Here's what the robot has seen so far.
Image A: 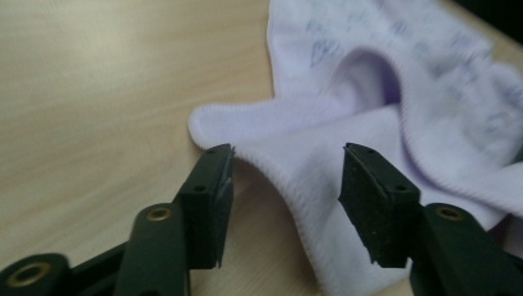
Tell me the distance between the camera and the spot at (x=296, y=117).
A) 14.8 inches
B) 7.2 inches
B
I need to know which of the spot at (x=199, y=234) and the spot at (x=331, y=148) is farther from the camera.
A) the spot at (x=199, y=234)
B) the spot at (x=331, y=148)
B
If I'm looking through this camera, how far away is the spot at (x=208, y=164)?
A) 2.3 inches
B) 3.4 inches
B
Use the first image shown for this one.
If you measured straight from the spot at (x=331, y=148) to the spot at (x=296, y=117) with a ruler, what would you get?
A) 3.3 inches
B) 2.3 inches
B
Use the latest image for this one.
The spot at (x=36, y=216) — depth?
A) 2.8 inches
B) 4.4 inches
B
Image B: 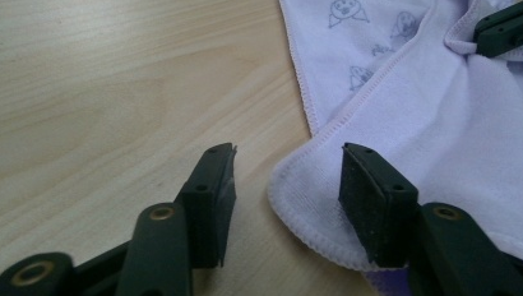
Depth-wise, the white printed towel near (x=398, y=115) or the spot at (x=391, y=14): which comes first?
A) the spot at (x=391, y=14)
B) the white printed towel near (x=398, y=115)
B
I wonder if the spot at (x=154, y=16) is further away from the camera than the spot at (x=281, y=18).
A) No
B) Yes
A
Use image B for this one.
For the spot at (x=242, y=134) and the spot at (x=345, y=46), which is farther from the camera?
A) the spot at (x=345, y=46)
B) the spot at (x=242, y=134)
A
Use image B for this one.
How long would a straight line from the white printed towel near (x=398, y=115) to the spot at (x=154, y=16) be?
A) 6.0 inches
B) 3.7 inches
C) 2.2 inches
A
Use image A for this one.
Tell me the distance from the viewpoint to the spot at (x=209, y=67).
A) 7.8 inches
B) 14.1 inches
A
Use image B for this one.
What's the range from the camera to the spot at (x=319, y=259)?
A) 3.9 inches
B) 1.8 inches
A
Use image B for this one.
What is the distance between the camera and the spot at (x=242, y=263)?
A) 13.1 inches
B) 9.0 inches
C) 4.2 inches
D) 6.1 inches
C
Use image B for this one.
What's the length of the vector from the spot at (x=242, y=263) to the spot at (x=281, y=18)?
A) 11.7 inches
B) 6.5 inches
B
